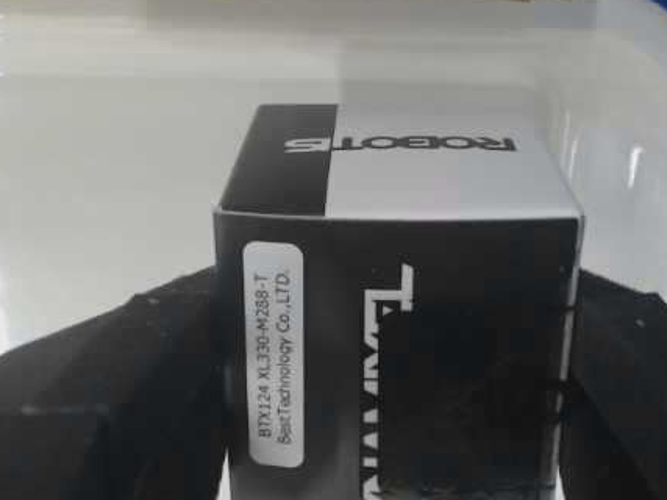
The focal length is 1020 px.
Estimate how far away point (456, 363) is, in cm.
13.6
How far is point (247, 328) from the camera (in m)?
0.135
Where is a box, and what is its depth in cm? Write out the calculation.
Location: (399, 241)
Opposite edges: (225, 341), (567, 341)
Apparent size = 567 - 225 = 342 px
Actual size ≈ 4.5 cm
Distance from the camera = focal length · actual size / apparent size = 1020 · 4.5 / 342 = 13.4 cm
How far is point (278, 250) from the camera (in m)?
0.131
